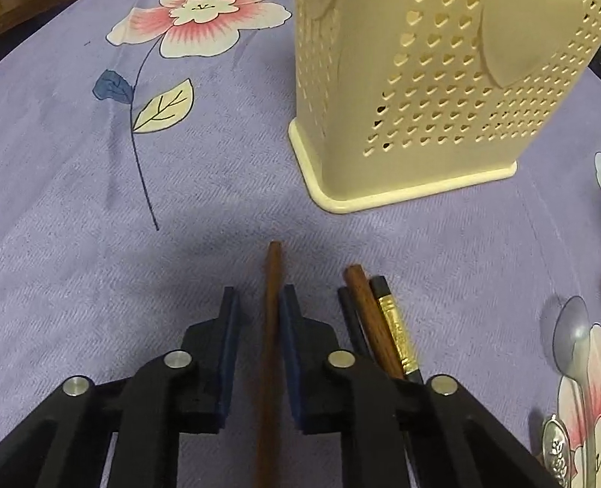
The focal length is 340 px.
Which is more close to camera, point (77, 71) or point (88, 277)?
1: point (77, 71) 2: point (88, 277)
2
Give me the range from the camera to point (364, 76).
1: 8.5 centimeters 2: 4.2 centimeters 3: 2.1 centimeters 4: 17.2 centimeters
1
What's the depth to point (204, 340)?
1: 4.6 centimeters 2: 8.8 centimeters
2
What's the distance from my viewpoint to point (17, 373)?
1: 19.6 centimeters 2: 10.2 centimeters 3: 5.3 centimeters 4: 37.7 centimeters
2
